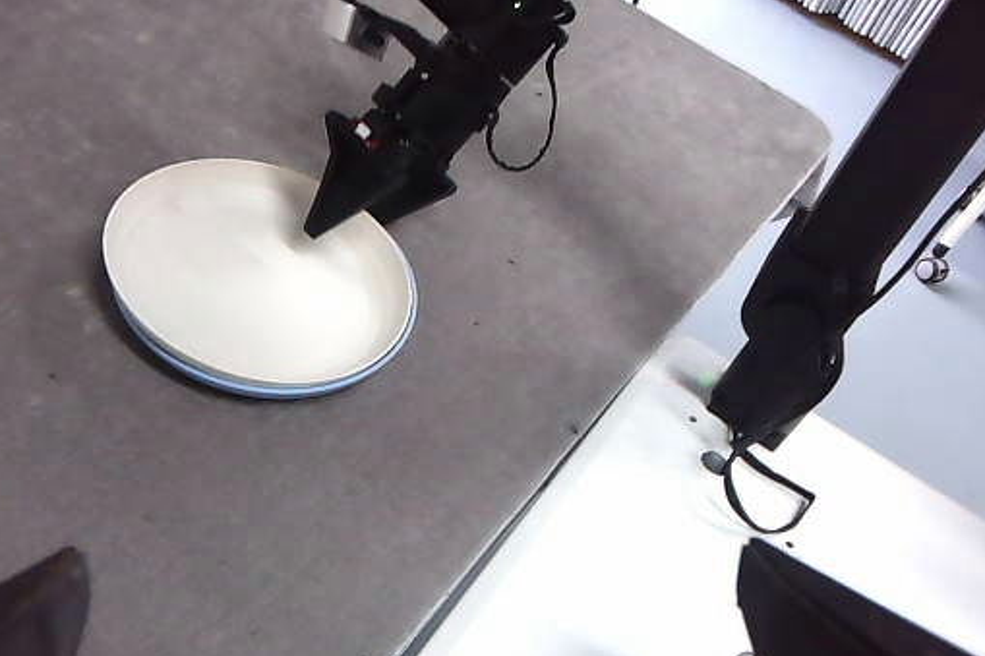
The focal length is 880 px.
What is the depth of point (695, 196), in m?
0.827
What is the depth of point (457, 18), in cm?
53.2
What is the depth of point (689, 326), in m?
0.707
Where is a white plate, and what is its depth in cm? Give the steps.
Location: (258, 308)
Edges: (105, 229), (408, 330)
Size in the image = sqrt((408 - 105)^2 + (330 - 229)^2) = 319 px
True size ≈ 20.4 cm
Depth = focal length * true size / size in the image = 880 * 20.4 / 319 = 56.3 cm
